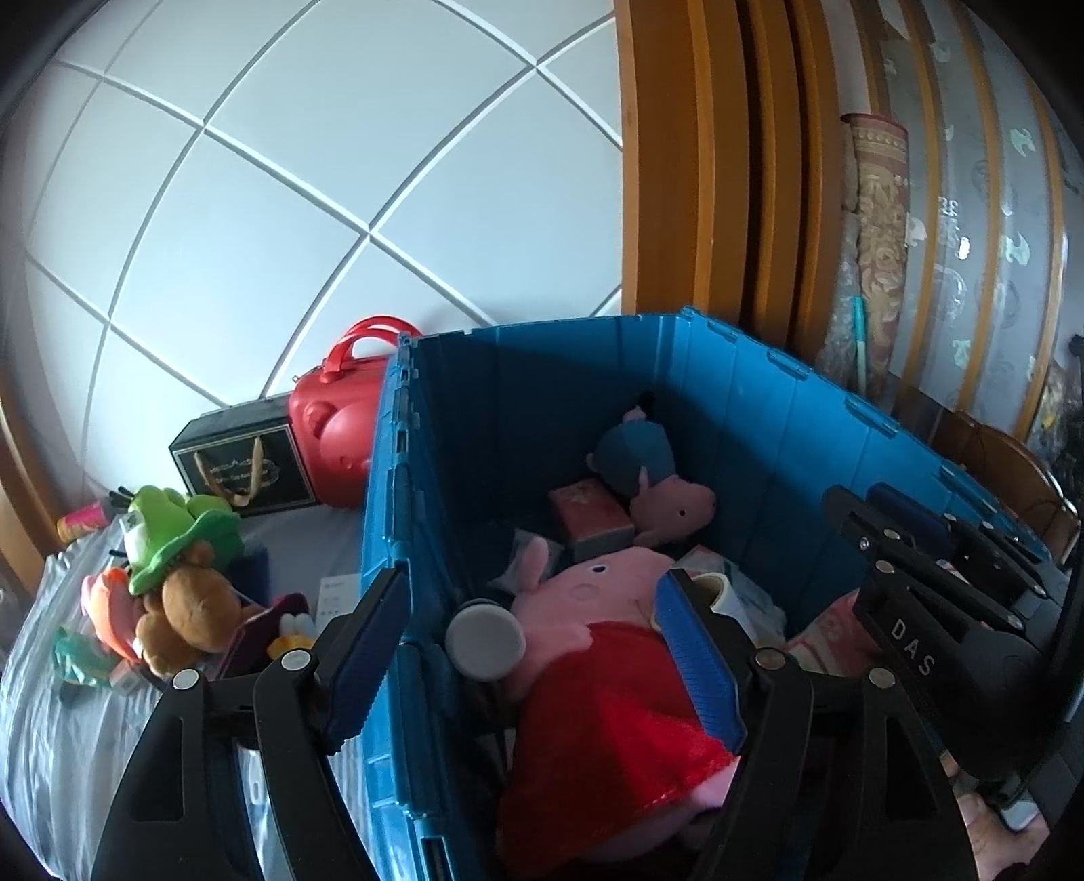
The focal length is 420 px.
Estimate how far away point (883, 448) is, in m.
0.270
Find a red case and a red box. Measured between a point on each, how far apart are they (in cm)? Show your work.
Red case: at (336, 434), depth ≈ 56.4 cm
Red box: at (587, 518), depth ≈ 56.9 cm
Offset across the image ≈ 38.3 cm
Depth offset = 56.9 - 56.4 = 0.5 cm
Straight-line distance = sqrt(offset across the image^2 + depth offset^2) = sqrt(38.3^2 + 0.5^2) = 38.3 cm
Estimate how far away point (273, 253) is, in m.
0.549
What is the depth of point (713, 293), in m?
0.638
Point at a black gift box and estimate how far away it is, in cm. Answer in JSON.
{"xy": [244, 465], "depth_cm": 60.0}
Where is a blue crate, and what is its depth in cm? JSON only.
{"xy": [778, 406], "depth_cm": 39.7}
